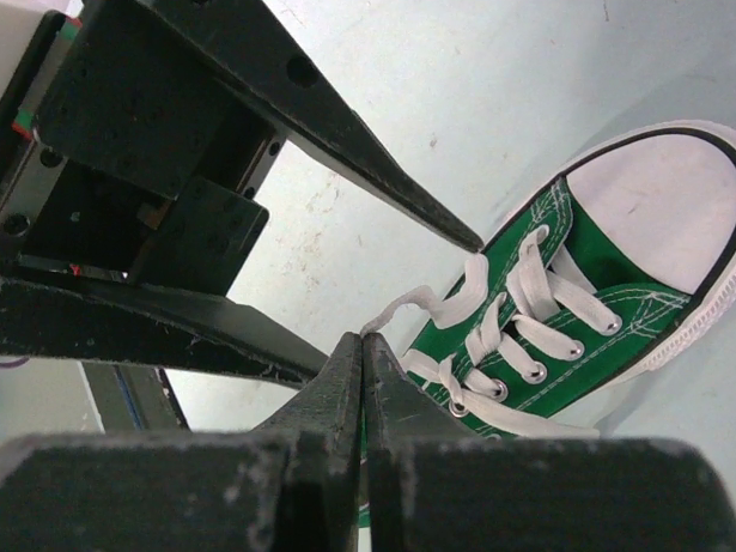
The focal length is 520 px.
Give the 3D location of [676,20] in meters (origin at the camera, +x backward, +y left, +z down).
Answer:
(-0.231, -0.139, -0.115)

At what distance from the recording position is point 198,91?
14.3 cm

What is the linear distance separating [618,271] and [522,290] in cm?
3.7

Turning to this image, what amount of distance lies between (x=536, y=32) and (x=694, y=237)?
5.64 inches

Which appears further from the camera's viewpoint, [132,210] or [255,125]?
[255,125]

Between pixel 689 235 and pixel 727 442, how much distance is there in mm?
94

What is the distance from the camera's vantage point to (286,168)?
38.4cm

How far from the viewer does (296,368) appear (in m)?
0.164

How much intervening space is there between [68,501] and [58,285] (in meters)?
0.114

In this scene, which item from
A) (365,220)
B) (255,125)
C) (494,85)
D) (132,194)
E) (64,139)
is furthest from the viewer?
(365,220)

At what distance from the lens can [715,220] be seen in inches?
7.33

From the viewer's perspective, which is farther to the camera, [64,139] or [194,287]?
[194,287]

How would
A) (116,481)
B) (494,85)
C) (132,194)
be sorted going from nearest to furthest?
(116,481), (132,194), (494,85)

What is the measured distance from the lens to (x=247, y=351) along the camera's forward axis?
15.7cm

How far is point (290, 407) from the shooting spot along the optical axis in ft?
0.297

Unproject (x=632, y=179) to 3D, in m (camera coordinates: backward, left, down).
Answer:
(-0.204, -0.104, -0.038)

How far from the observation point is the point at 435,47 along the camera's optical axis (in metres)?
0.308

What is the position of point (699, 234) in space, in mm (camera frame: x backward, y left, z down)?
(-189, -122, -15)

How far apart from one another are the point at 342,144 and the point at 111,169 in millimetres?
62

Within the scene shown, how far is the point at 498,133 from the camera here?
28.2 cm

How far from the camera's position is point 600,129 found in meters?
0.249

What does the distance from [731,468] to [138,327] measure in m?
0.236

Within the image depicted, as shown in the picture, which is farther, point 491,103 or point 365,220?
point 365,220
